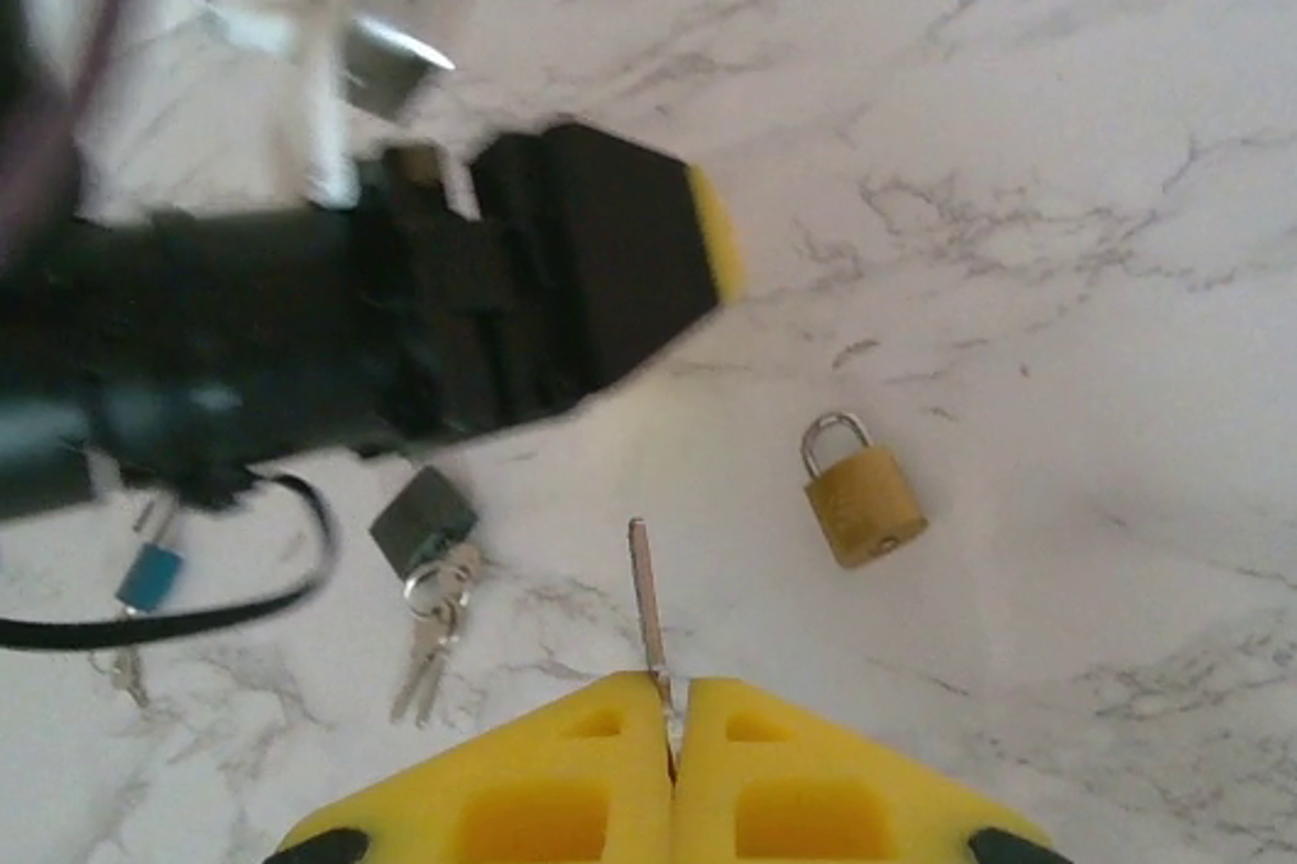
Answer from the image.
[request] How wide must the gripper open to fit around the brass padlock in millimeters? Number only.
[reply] 25
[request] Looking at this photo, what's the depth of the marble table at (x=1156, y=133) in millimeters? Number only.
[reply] 264
